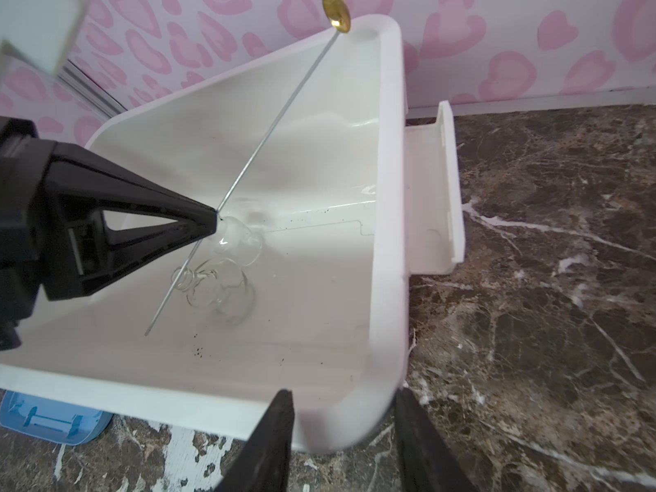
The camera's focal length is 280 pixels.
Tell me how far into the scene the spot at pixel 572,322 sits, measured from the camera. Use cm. Approximately 21.1 cm.
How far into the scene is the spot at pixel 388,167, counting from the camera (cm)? Roughly 13.2 cm from the viewpoint.
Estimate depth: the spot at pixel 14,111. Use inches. That's 21.6 in.
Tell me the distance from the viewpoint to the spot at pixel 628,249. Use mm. About 214 mm from the camera.
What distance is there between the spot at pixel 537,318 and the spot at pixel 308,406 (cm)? Just about 21.9 cm.
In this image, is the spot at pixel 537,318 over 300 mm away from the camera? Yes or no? No
